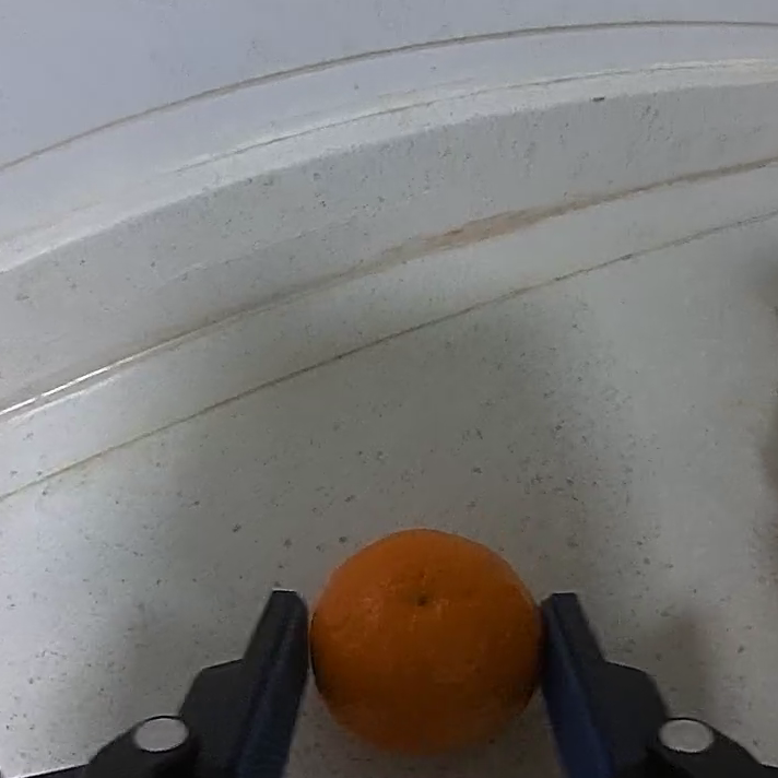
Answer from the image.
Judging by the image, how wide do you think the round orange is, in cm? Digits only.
3.8
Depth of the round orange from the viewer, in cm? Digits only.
9.8
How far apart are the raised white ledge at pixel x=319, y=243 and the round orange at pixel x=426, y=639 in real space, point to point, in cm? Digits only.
12.2
